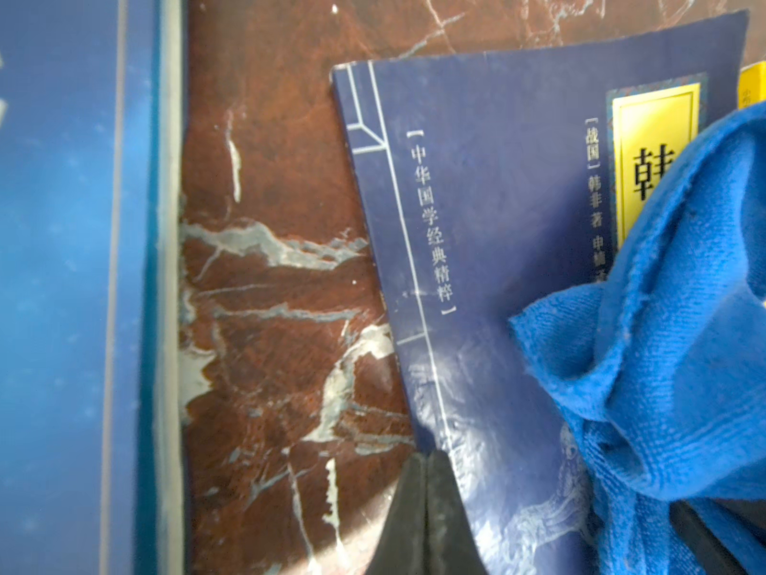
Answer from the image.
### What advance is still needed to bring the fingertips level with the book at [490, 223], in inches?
1.5

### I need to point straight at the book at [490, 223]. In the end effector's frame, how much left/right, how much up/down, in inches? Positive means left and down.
(-0.8, -2.3)

